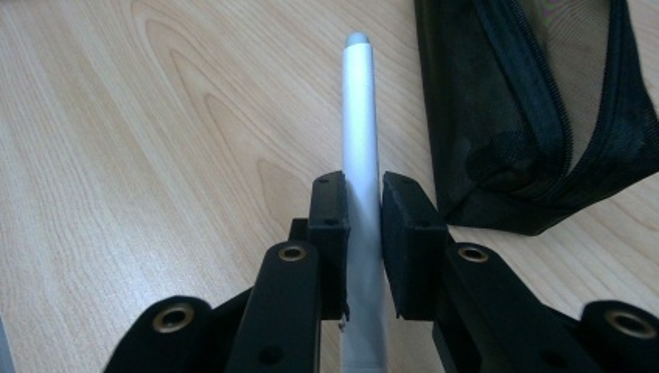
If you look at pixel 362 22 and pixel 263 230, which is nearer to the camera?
pixel 263 230

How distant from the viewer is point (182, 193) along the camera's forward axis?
0.168m

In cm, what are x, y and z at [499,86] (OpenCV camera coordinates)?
(5.9, -3.5, 11.6)

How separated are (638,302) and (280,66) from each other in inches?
8.60

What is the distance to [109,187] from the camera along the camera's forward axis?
170 millimetres

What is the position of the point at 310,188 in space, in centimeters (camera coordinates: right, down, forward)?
(-0.9, 0.1, 17.1)

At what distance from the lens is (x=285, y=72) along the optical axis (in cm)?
21.1

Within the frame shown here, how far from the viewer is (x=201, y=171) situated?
175mm

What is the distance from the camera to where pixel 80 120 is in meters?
0.191

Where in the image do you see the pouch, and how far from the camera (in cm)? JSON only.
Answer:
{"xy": [530, 117], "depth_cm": 10.8}

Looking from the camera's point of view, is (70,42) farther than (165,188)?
Yes

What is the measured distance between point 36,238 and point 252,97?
12.7 centimetres

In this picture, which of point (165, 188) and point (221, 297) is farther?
point (165, 188)

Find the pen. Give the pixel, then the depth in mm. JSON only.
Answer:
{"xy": [358, 140], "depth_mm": 114}

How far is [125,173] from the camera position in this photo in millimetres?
174

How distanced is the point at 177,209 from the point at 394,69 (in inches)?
5.98

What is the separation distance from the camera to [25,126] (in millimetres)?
188

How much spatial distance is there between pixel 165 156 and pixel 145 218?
36mm

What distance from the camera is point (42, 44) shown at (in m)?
0.222
